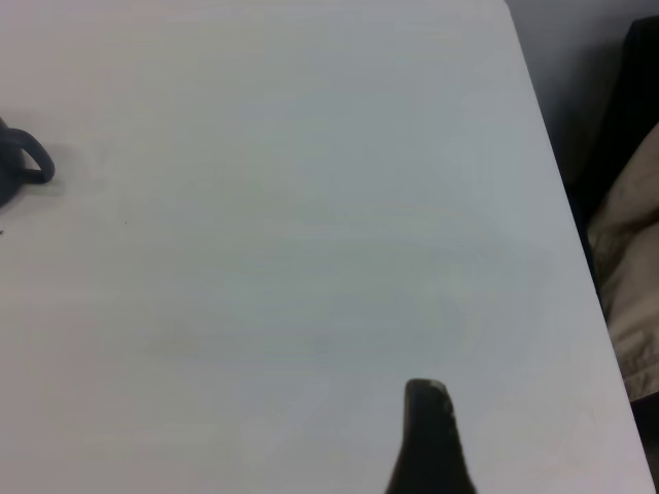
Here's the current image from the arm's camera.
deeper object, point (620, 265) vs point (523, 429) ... point (620, 265)
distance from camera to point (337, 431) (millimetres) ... 466
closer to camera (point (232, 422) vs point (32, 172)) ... point (232, 422)
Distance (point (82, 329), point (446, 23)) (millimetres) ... 510
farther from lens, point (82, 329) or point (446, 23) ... point (446, 23)
